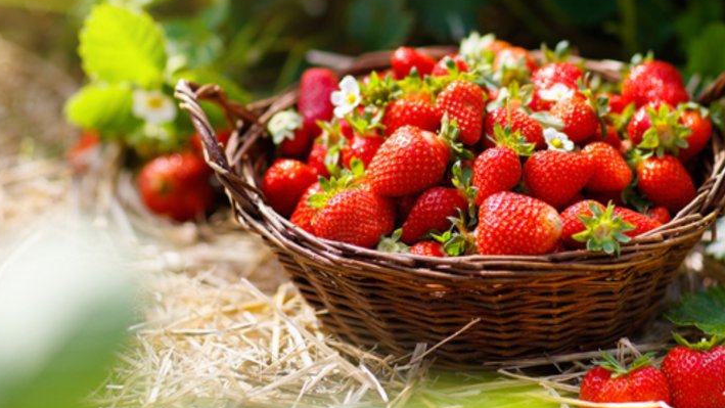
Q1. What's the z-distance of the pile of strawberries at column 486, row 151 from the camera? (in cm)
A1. 65.2

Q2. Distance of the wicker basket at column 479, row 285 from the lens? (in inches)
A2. 24.1

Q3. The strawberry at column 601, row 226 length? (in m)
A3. 0.045

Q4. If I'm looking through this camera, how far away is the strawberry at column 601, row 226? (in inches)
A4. 24.1

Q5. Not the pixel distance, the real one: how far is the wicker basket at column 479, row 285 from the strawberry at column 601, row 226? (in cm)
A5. 6.0

